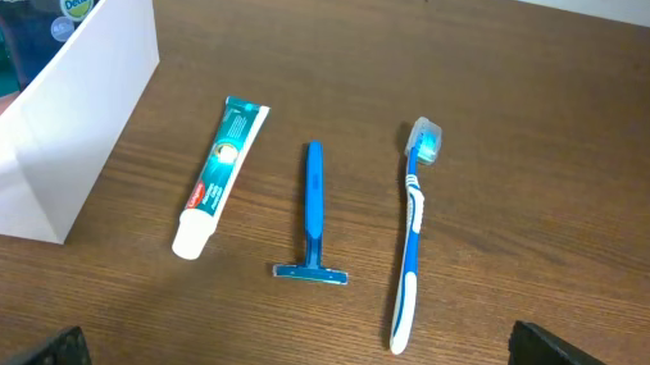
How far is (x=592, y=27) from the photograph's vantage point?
0.56 meters

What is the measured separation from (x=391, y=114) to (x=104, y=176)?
0.755 ft

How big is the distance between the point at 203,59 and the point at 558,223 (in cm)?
31.2

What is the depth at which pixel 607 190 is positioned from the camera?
350 millimetres

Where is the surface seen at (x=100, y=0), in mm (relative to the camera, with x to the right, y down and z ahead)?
(-127, -103, 227)

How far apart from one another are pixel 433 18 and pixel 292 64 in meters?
0.20

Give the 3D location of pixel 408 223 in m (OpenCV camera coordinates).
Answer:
(0.054, 0.027, 0.280)

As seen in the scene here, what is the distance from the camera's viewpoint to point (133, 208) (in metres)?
0.25

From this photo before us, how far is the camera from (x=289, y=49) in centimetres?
39.7

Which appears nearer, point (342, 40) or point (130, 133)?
point (130, 133)

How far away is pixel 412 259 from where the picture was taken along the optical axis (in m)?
0.26

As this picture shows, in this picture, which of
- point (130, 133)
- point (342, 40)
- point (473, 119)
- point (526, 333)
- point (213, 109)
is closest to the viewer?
point (526, 333)

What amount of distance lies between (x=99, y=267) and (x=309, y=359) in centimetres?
12.7

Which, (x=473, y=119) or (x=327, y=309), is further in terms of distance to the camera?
(x=473, y=119)

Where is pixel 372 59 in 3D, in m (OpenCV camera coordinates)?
(0.045, -0.119, 0.412)

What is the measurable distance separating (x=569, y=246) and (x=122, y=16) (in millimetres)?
336

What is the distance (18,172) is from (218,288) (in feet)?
0.38

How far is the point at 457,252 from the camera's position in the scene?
27.8 cm

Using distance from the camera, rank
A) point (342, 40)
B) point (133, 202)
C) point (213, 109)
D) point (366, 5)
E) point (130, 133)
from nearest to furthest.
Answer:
point (133, 202)
point (130, 133)
point (213, 109)
point (342, 40)
point (366, 5)

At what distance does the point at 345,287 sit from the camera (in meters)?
0.24

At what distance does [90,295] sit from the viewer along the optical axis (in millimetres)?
210

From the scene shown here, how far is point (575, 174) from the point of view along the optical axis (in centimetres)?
35.6

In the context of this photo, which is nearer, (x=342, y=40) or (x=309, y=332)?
(x=309, y=332)
